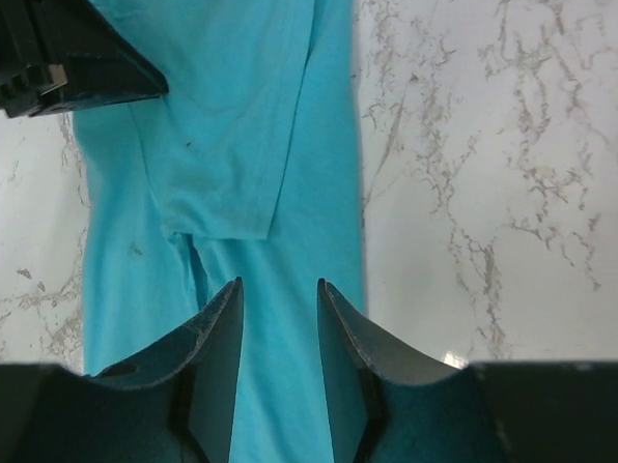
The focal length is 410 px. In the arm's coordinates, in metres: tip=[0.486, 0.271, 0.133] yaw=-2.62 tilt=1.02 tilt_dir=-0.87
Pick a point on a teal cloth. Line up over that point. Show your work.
Teal cloth: at (255, 203)
Going straight down, the gripper lands at: (328, 290)
Error right in the picture ≈ -0.043 m
Error up in the picture ≈ 0.055 m
Picture right, in the arm's axes = (cos(yaw), sin(yaw)) = (cos(-2.62), sin(-2.62)) = (-0.867, -0.498)
Picture up, in the arm's axes = (-sin(yaw), cos(yaw)) = (0.498, -0.867)
Move = error right × picture right + error up × picture up = -0.043 × (-0.867, -0.498) + 0.055 × (0.498, -0.867) = (0.065, -0.026) m
Goal = tip + move = (0.486, 0.271) + (0.065, -0.026) = (0.551, 0.245) m
Length of the move = √(0.065² + (-0.026)²) = 0.070 m
Lined up already (within 0.02 m)? 0.070 ≥ 0.02, so no
